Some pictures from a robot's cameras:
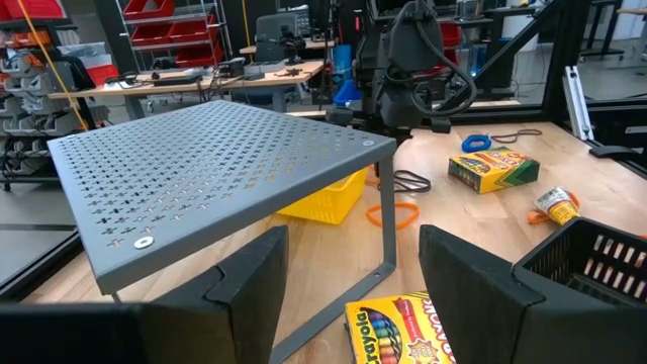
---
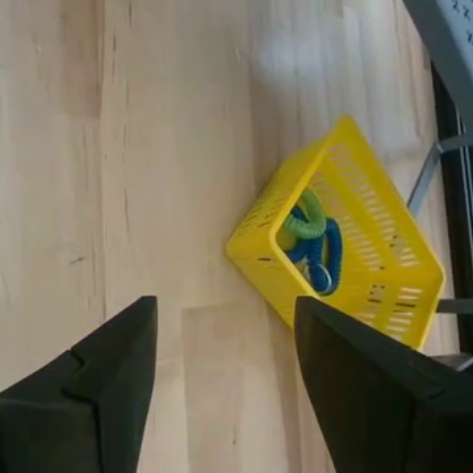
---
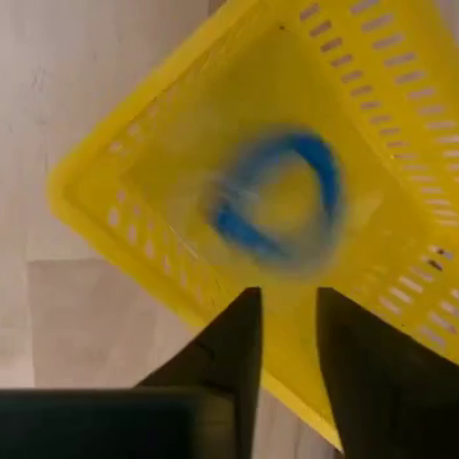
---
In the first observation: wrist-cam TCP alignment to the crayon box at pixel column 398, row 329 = Right 2 inches; down 5 inches
